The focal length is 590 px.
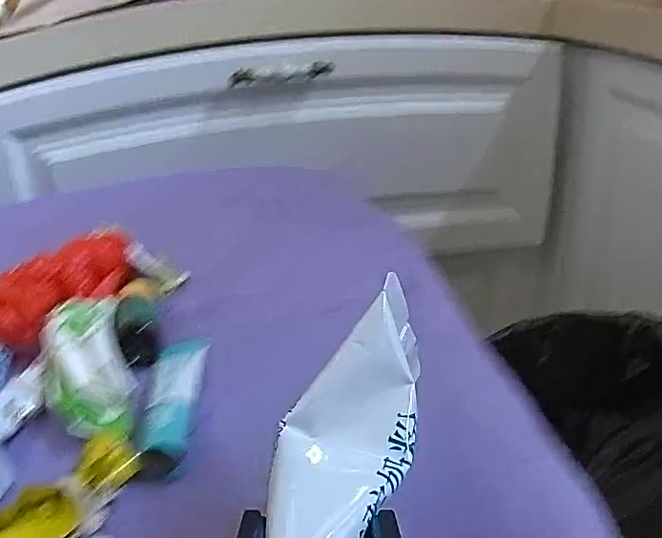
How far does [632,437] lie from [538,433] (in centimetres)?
27.9

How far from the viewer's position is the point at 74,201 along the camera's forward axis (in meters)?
0.486

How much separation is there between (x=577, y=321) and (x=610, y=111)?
1.388ft

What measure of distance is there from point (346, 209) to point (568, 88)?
20.84 inches

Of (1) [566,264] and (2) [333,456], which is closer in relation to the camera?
(2) [333,456]

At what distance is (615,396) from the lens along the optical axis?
42.7 centimetres

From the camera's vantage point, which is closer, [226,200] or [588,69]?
[226,200]

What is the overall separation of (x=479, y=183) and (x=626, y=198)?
0.207 metres

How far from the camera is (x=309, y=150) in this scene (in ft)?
2.412

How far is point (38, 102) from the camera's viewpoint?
627 mm

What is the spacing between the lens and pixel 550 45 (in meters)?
0.737

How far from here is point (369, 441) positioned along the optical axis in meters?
0.123

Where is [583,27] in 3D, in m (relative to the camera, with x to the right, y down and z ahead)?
(0.332, -0.339, 0.694)

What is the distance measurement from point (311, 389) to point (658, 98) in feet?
2.187

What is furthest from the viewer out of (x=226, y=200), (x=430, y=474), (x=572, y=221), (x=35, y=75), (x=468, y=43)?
(x=572, y=221)

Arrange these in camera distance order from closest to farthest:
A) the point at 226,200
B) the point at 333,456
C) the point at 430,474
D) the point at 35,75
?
the point at 333,456, the point at 430,474, the point at 226,200, the point at 35,75

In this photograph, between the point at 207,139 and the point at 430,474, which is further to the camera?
the point at 207,139

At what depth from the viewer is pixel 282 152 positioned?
727 millimetres

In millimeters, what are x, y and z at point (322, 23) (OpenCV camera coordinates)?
(-9, -311, 696)

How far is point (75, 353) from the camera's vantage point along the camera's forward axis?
22.8 centimetres

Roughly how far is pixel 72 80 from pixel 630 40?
25.91 inches

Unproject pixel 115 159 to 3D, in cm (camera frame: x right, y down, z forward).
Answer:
(-25.9, -14.1, 68.1)

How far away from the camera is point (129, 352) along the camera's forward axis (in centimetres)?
25.1
